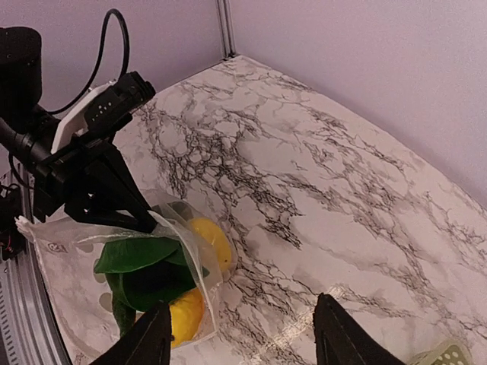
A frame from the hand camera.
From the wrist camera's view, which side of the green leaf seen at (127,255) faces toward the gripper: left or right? right
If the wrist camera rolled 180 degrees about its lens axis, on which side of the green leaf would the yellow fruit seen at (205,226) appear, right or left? left
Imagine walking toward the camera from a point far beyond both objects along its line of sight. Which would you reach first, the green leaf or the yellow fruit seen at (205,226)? the yellow fruit
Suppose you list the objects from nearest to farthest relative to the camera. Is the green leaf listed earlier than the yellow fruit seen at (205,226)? yes
